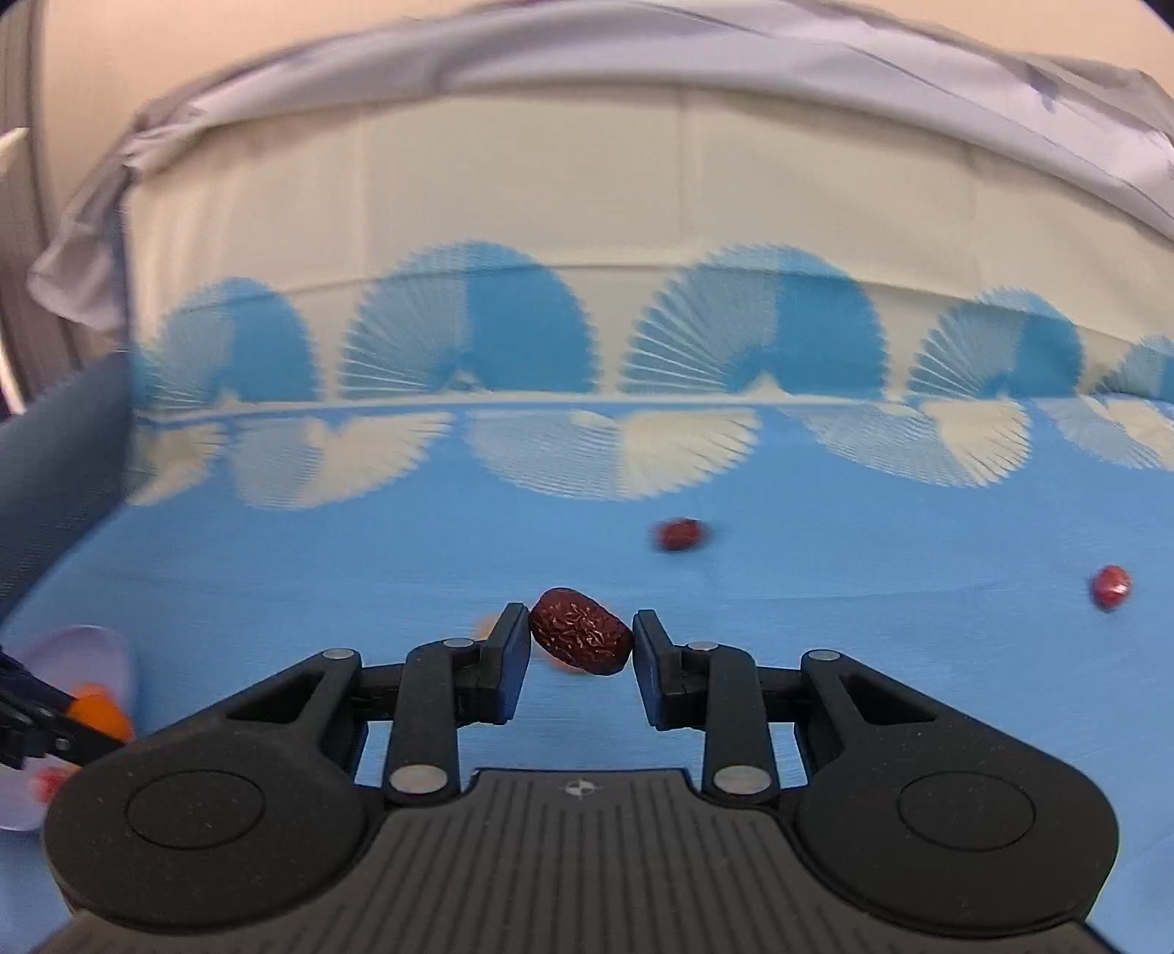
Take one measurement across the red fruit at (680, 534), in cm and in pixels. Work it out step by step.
Real size ≈ 3.1 cm
Opposite edges: (657, 534), (704, 534)
Size in the image = 704 − 657 = 47 px
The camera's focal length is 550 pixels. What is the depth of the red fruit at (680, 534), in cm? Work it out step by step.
Depth = focal length × real size / size in the image = 550 × 3.1 / 47 = 36.3 cm
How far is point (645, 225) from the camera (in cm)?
47.3
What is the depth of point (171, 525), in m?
0.461
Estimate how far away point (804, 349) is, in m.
0.503
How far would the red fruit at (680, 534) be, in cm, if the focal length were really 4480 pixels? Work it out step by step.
Depth = focal length × real size / size in the image = 4480 × 3.1 / 47 = 295.5 cm
